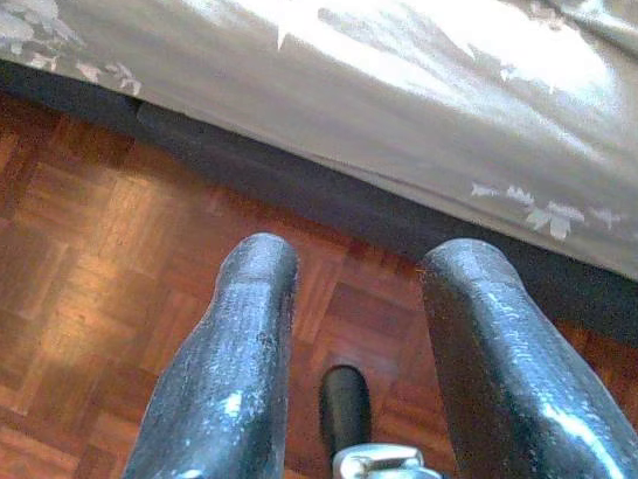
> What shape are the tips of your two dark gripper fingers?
Rounded, blunt ends
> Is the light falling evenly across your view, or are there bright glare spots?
There are bright glare spots, notably on the pale fabric at the top.
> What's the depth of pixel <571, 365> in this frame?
From the viewpoint of this photo, pixel <571, 365> is 2.4 inches away.
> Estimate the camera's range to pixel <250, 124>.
The range from the camera to pixel <250, 124> is 16.6 inches.
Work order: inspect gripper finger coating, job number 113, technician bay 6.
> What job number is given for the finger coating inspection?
Job number 113
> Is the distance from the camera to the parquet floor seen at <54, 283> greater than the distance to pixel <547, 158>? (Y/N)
Y
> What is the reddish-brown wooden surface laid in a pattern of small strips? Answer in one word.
Floor
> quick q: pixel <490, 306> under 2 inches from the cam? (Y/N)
N
